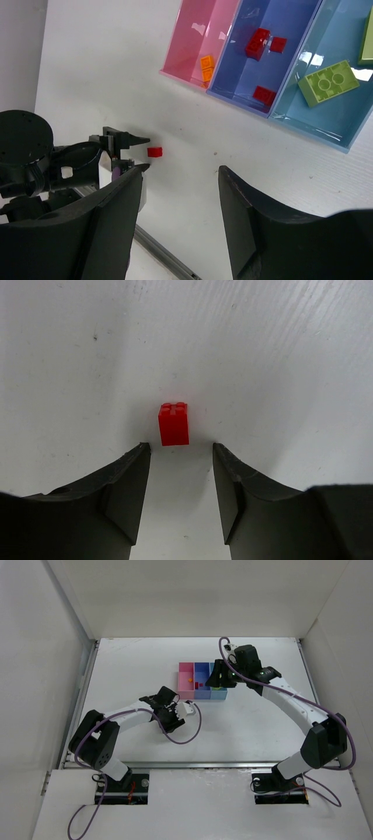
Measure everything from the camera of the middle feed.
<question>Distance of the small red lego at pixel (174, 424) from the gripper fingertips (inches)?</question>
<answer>~1.1 inches</answer>
